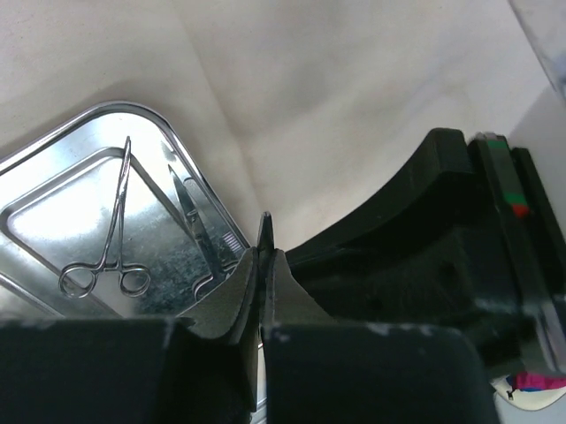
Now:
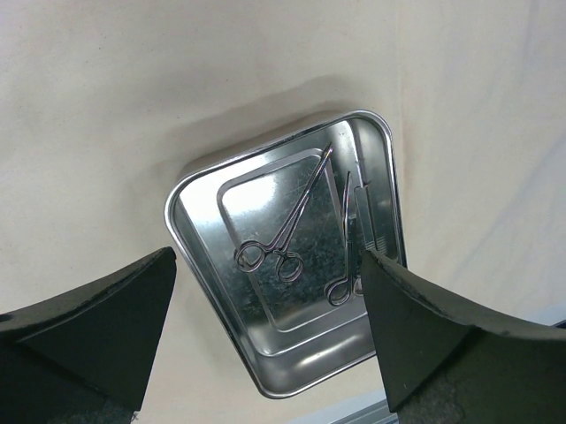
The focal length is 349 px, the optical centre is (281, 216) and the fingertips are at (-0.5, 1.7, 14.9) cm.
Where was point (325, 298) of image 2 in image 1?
[194, 299]
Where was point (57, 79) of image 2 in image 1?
out of view
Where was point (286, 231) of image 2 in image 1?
[113, 245]
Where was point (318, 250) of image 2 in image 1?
[164, 255]
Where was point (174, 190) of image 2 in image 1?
out of view
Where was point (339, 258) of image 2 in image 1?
[194, 257]
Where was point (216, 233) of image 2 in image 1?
[21, 265]
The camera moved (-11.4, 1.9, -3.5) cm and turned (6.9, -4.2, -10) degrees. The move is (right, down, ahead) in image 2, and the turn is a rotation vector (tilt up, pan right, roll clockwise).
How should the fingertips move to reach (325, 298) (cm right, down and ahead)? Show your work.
In image 1: (194, 299)
Lens distortion: small
With the camera's turn undone = (194, 299) rotated by (-6.9, 4.2, 10) degrees = (201, 328)
Parallax in x = 201 - 325 = -124 px
Pixels from centre = 201 - 281 = -80 px
Depth = (focal length * move right - pixels from centre * move ahead) / parallax = (349 * (-11.4) - (-80) * (-3.5)) / (-124) = (-3978.6 - 280) / (-124) = -4258.6 / (-124) = 34.3 cm
Right of the camera = (x - centre x) * depth / focal length = (325 - 281) * 34.3 / 349 = 4.3 cm
Down from the camera = (y - centre y) * depth / focal length = (298 - 216) * 34.3 / 349 = 8.1 cm
Offset = (right, down, depth) - fingertips = (4.3, 8.1, 34.3) - (-0.5, 1.7, 14.9) = (4.8, 6.4, 19.4) cm
Is that point where the fingertips would close? no
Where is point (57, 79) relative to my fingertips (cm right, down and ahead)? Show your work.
In image 1: out of view, so can't triangulate
Depth by eye ~ 20.0 cm
Right of the camera ~ -13.0 cm
Down from the camera ~ -8.0 cm
Offset = (right, down, depth) - fingertips = (-13.0, -8.0, 20.0) - (-0.5, 1.7, 14.9) = (-12.5, -9.7, 5.1) cm
Is that point where the fingertips would close? no
